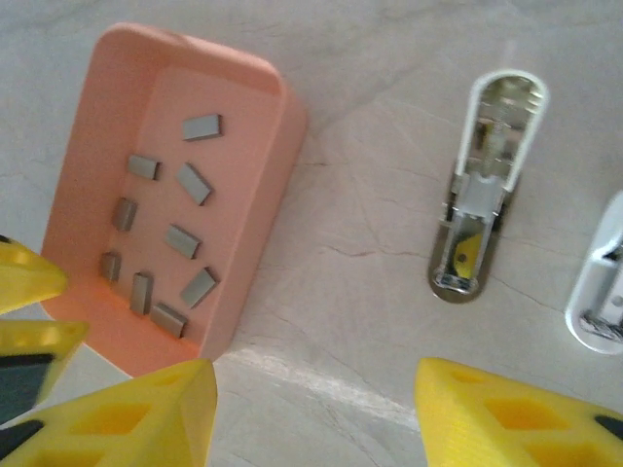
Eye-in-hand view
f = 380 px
Fingertips to the stapler seen at (x=482, y=190): how far? Around 0.114 m
